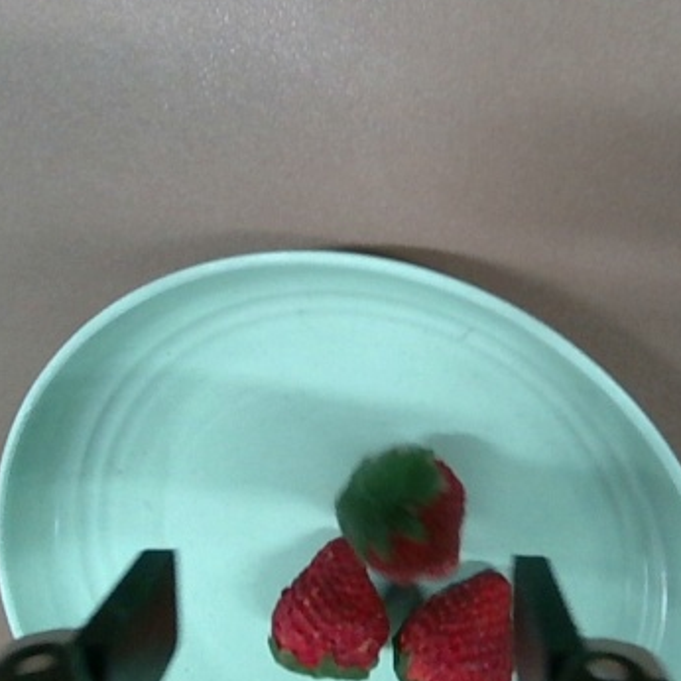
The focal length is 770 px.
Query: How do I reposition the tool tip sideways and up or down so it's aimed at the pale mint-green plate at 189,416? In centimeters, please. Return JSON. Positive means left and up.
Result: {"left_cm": 4.8, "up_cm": 3.1}
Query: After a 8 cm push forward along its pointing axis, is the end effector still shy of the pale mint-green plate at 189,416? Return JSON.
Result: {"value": false}
